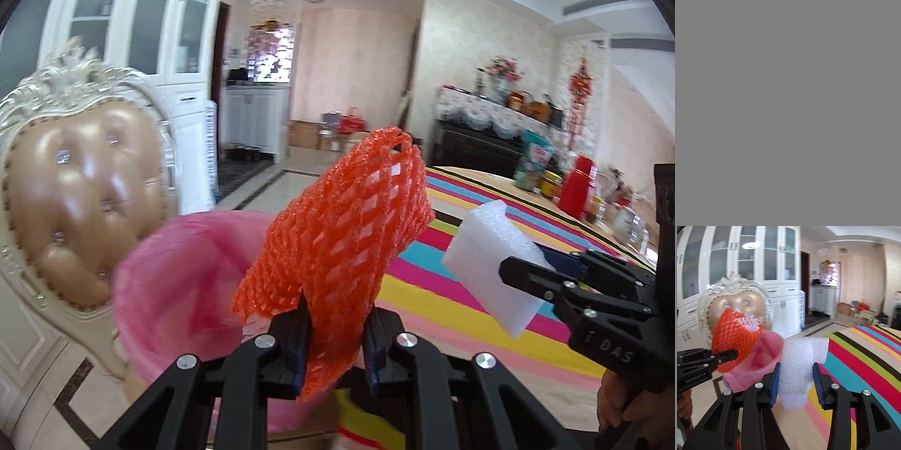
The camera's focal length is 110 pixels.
point [779, 356] / point [785, 285] distance (centimeters) ... 158.0
farther one between point [785, 285] and point [775, 410] ... point [785, 285]
point [779, 356] vs point [805, 289] nearer camera ... point [779, 356]
larger camera distance point [750, 344] or point [874, 355] ... point [874, 355]
depth of point [845, 289] (centimeters) ... 337.2
est. distance point [874, 355] to point [750, 344] (centimeters) ... 40.3
